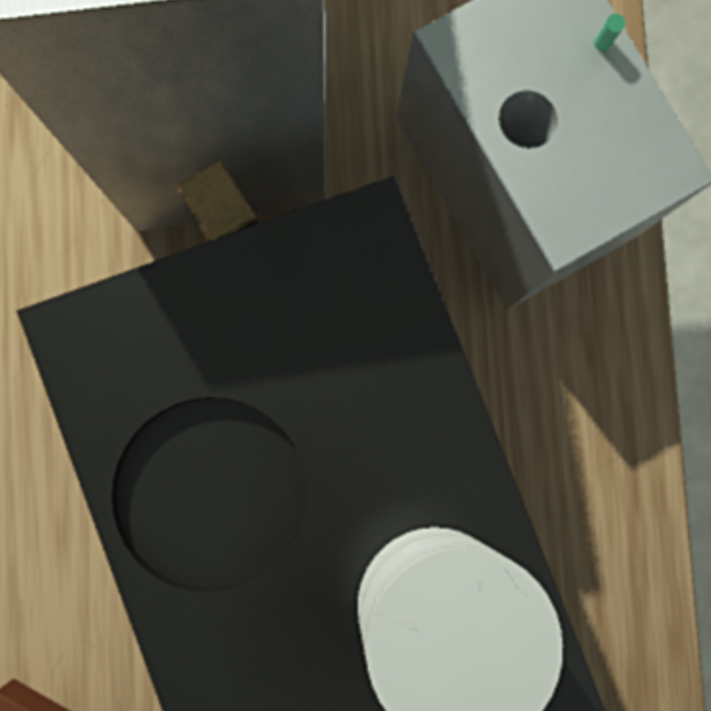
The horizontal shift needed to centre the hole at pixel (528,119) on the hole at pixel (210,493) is 0.148 metres.
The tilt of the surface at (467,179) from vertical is 0°.
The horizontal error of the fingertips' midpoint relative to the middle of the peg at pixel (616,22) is 0.192 metres.
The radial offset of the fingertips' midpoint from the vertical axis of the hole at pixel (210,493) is 0.058 metres.
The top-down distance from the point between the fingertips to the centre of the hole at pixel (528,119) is 0.160 metres.
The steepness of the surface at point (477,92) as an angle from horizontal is 0°.
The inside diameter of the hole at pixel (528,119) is 0.019 metres.
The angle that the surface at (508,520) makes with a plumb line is 90°.
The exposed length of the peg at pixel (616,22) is 0.011 metres.
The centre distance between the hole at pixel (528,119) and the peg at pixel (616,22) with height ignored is 0.035 metres.
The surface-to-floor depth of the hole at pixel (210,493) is 0.006 metres.
